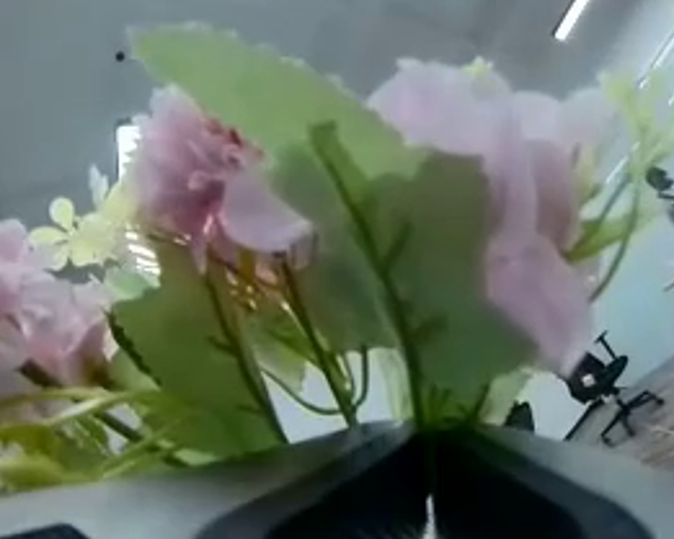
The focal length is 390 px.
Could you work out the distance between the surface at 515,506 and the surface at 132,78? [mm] 3144 mm.
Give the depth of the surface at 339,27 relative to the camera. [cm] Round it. 288 cm.
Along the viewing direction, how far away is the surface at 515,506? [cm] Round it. 7 cm.
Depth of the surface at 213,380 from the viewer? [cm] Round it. 12 cm.
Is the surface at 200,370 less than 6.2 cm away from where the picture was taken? No.
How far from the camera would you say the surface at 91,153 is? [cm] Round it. 279 cm.
